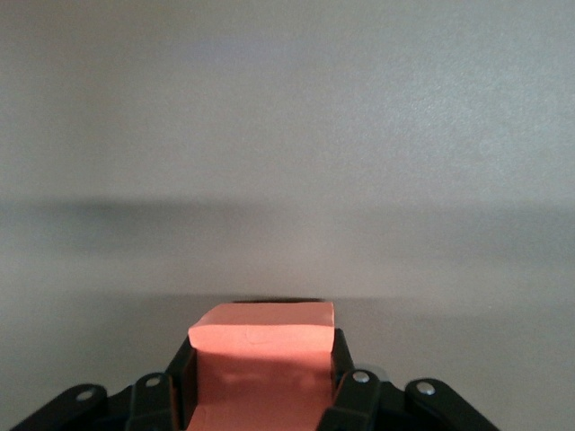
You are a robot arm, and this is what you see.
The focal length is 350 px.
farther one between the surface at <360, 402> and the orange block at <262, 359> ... orange block at <262, 359>
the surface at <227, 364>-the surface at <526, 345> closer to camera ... surface at <227, 364>
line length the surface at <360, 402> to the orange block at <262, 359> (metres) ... 0.049
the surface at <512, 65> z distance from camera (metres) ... 0.170
